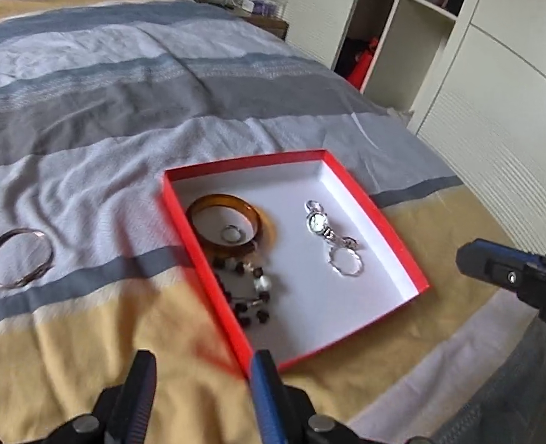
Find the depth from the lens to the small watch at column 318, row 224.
36.8 cm
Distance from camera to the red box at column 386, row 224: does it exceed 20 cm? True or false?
true
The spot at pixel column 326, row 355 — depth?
27.1 cm
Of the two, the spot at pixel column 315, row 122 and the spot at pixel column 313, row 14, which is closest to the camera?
the spot at pixel column 315, row 122
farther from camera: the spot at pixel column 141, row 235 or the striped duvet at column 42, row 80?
the striped duvet at column 42, row 80
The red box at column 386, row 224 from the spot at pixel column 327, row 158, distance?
11.1 cm
